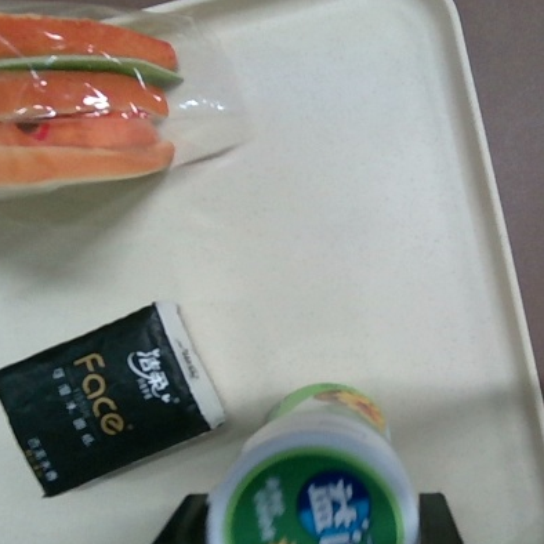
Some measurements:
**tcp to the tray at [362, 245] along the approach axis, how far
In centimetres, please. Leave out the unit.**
7.9

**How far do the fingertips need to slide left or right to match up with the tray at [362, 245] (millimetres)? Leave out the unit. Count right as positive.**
13

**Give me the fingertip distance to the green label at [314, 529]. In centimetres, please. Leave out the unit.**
2.6

